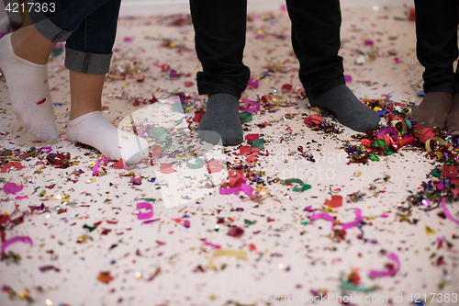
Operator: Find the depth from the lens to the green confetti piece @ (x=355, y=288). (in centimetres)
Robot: 99.2 centimetres
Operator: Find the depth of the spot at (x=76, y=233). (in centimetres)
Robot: 110.6 centimetres
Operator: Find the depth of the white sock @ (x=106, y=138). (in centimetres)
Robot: 135.0 centimetres
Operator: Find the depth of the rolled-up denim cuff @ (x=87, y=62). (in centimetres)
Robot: 131.5 centimetres
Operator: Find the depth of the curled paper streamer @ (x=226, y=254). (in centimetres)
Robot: 106.0 centimetres
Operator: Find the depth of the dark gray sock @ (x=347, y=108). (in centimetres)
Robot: 150.7 centimetres
